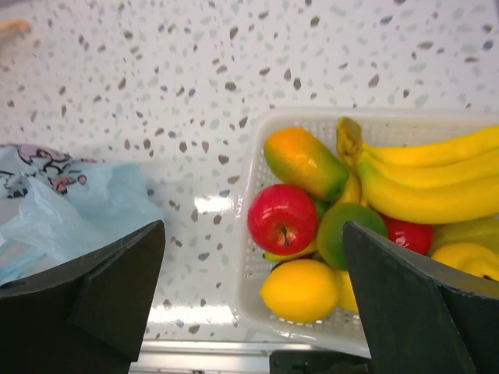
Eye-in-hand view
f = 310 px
the on-screen vertical direction for getting the lemon to the red apple is up
Going from the lemon @ [300, 290] to the white basket @ [248, 265] in camera left/right, up/down and forward/back terms: 6 centimeters left, 1 centimeter up and 5 centimeters forward.
The mango @ [304, 162] reaches the lemon @ [300, 290] after moving, by the camera's directions, 1 centimeter left, 14 centimeters down and 2 centimeters back.
